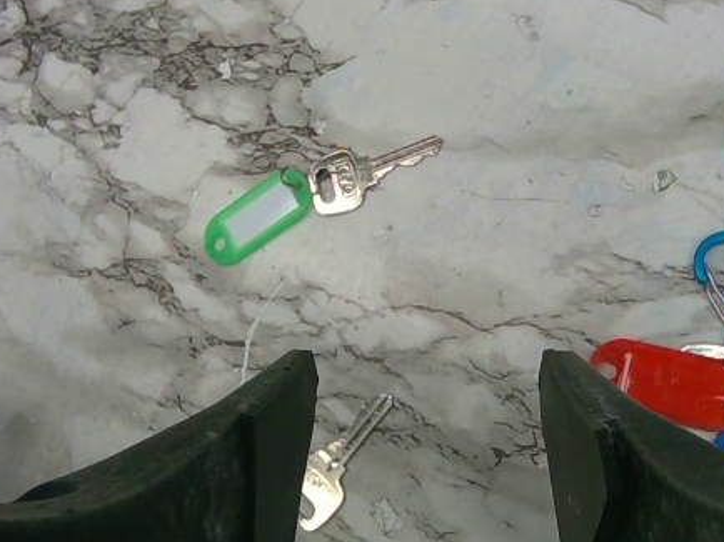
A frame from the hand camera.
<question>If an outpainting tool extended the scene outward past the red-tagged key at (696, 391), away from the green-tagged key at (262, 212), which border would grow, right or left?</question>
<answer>right</answer>
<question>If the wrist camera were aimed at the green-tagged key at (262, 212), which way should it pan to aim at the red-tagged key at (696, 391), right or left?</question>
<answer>right</answer>
